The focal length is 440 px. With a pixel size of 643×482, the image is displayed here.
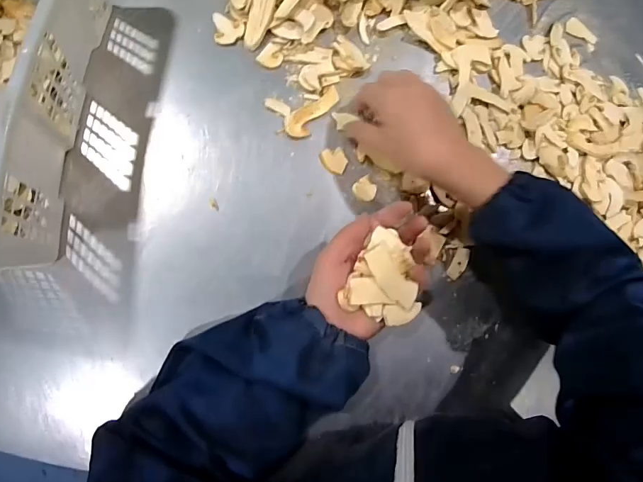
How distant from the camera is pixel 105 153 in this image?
1.318ft

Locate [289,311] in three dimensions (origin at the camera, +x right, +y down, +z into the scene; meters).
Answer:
(-0.027, 0.057, 0.351)

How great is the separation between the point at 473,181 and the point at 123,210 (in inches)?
12.82

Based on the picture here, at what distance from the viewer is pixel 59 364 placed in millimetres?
384

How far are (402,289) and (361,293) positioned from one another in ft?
0.119

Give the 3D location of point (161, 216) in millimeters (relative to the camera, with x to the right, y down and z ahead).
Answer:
(-155, -22, 404)

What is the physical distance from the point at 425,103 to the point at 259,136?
166 mm

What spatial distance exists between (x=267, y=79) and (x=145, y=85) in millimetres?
132

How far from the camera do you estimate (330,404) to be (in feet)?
1.125

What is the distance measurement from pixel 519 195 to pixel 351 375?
201 millimetres

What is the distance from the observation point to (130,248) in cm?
39.7

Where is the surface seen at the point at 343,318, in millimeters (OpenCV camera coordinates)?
(18, 66, 367)

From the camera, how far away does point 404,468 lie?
0.247 m

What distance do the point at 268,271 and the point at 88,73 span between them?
29.6 centimetres

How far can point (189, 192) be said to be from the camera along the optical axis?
0.409m

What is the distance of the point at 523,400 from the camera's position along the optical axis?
0.428m

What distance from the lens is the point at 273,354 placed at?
339 millimetres

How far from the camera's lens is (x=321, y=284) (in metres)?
0.367
